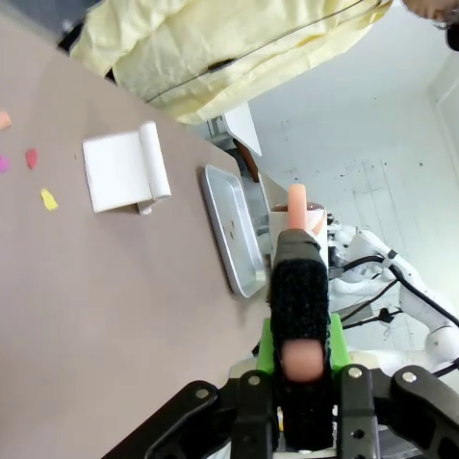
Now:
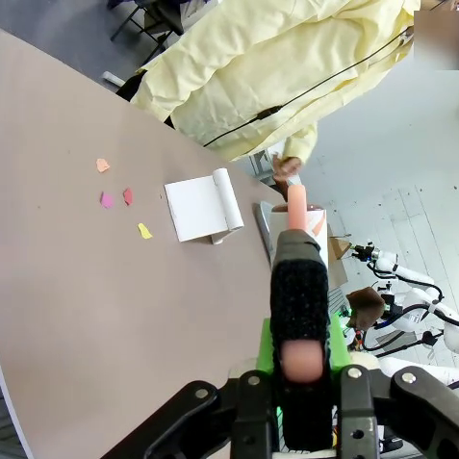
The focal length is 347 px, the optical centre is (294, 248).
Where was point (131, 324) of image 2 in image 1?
[21, 316]
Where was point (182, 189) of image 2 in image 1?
[102, 148]
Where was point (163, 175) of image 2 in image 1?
[82, 133]
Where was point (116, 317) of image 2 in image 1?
[3, 307]
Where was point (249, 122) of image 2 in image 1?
[198, 76]
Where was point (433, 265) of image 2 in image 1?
[393, 240]
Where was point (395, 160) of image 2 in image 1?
[361, 132]
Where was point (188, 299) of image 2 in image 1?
[100, 281]
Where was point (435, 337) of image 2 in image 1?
[392, 314]
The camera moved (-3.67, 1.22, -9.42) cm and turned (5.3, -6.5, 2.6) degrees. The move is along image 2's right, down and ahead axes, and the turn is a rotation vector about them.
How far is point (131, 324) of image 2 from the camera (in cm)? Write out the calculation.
Match in image 1: (21, 316)
Lens distortion: too large to triangulate
Depth ~ 37.4 cm
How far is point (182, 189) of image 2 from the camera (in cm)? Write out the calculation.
Match in image 1: (102, 148)
Lens distortion: too large to triangulate
Depth ~ 56.3 cm
